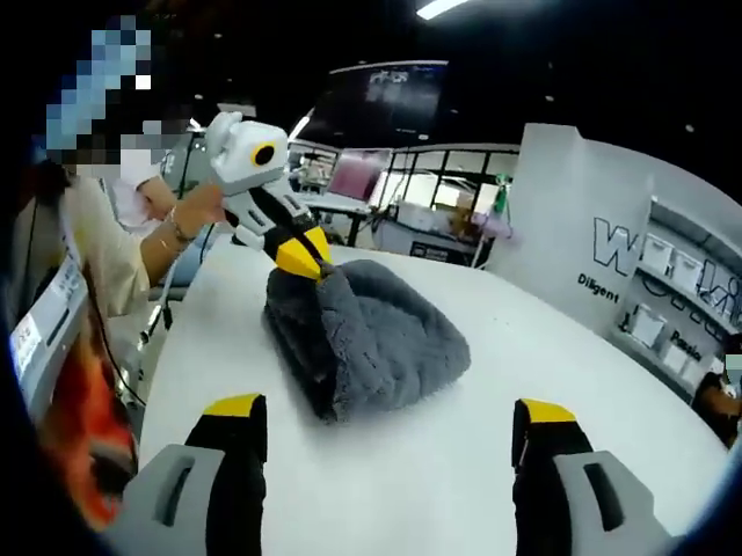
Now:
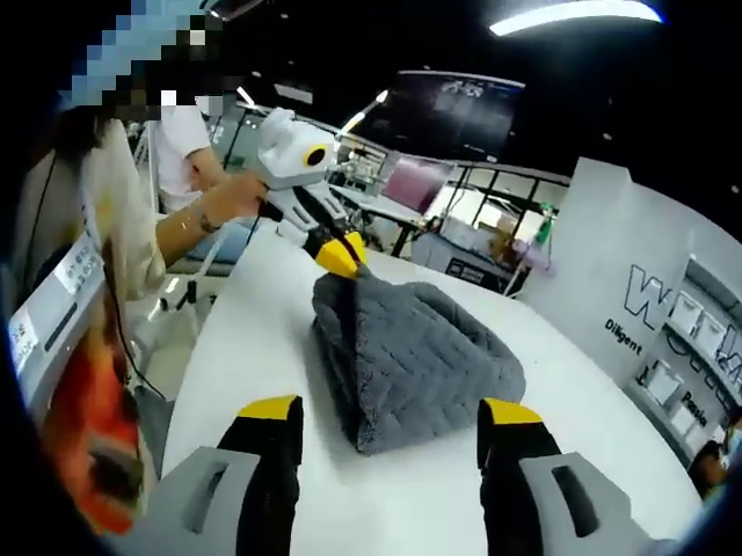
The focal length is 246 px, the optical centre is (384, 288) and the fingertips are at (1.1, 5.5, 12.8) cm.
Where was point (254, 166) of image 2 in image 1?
[208, 178]
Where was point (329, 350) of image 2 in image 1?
[295, 342]
